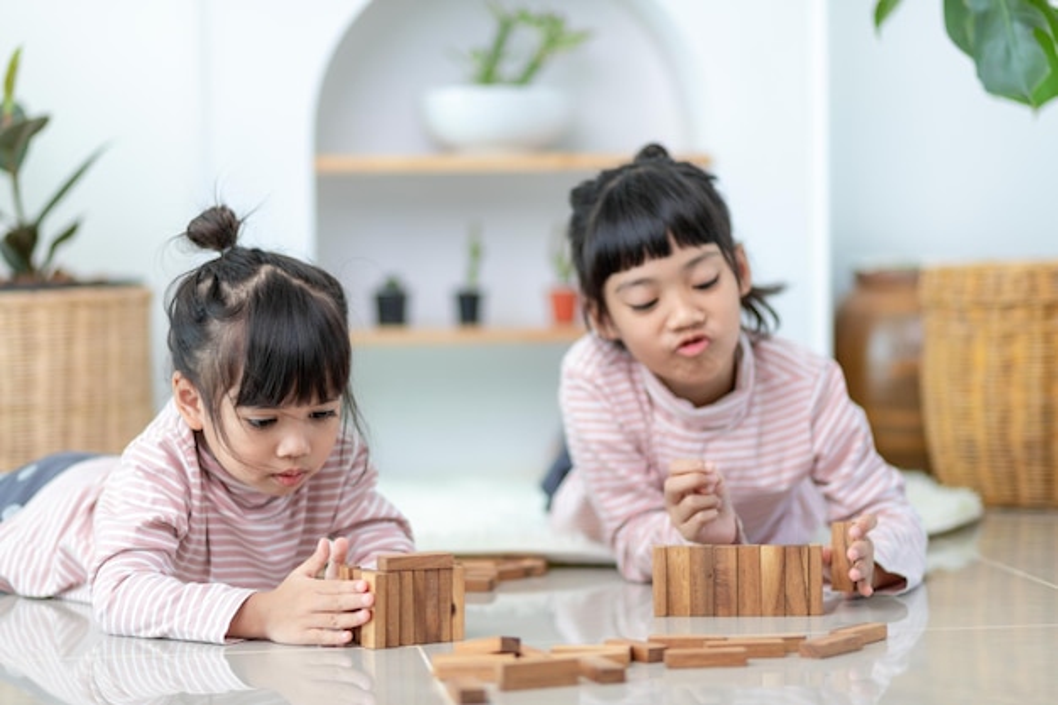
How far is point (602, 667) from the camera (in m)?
2.39
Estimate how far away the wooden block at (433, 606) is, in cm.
259.3
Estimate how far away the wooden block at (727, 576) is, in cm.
274.0
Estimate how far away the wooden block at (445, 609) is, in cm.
260.1
